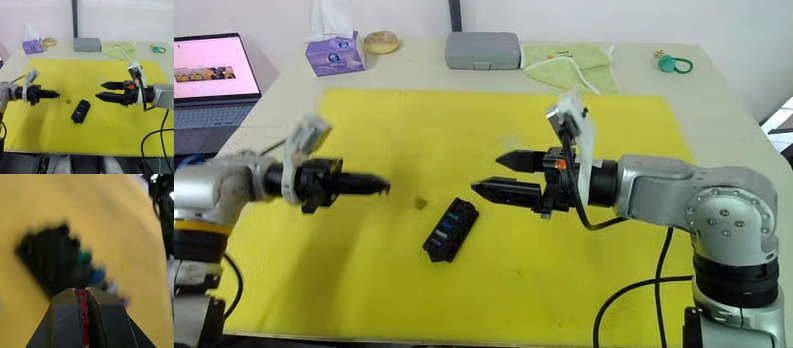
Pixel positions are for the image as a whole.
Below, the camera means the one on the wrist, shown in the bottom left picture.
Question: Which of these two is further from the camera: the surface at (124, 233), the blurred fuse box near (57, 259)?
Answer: The surface at (124, 233)

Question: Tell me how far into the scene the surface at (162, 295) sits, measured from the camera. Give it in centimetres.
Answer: Approximately 35.2 centimetres

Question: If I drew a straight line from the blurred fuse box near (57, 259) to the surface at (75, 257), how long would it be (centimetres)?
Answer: Approximately 1.6 centimetres

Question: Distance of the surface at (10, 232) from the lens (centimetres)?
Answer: Approximately 22.5 centimetres

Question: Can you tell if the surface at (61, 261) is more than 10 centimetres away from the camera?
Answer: Yes

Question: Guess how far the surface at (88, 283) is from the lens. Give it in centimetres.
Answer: Approximately 19.9 centimetres

